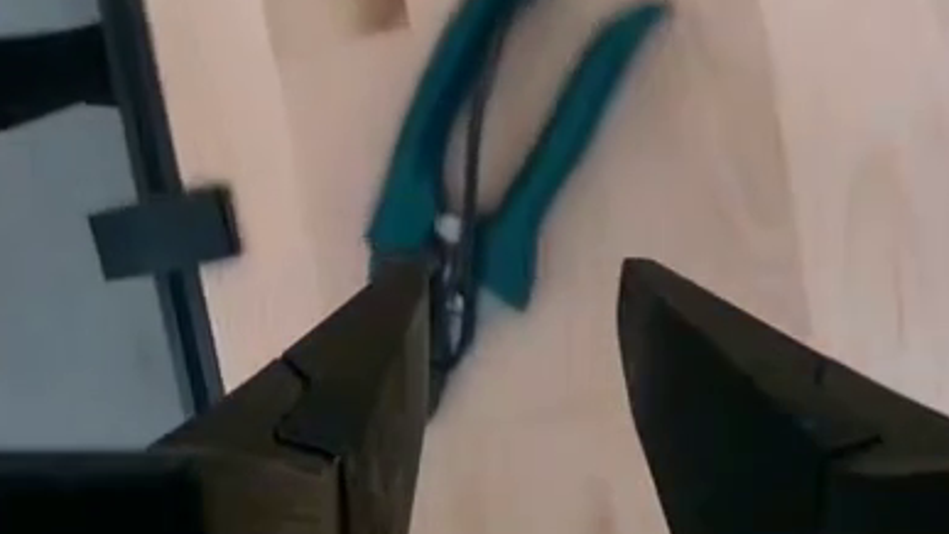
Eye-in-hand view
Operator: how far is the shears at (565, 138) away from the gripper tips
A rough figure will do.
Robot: Roughly 10 cm.
